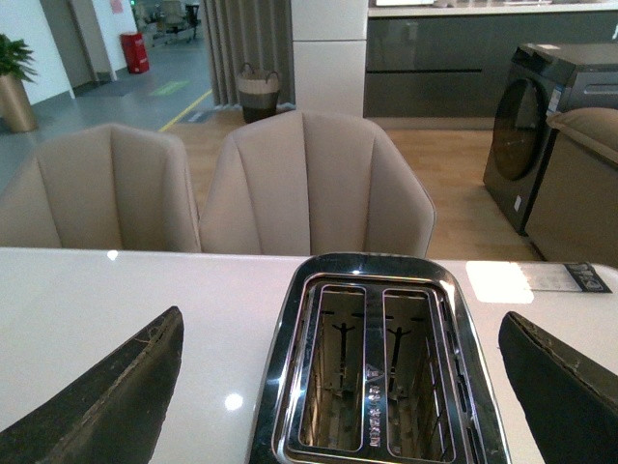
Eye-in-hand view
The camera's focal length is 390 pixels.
In this picture, how far from the camera is the boxy silver two-slot toaster at (372, 372)? Answer in a sentence.
=> Looking through the camera, the boxy silver two-slot toaster at (372, 372) is about 267 millimeters away.
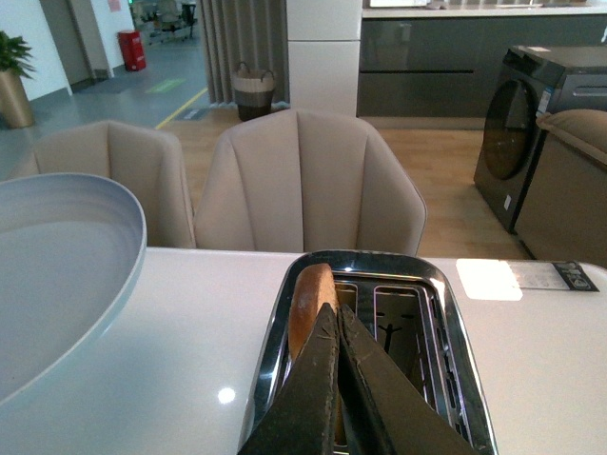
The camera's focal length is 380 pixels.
In this picture, how far from the camera is the spot at (44, 375)? Answer in a sentence.
=> Looking through the camera, the spot at (44, 375) is about 157 millimeters away.
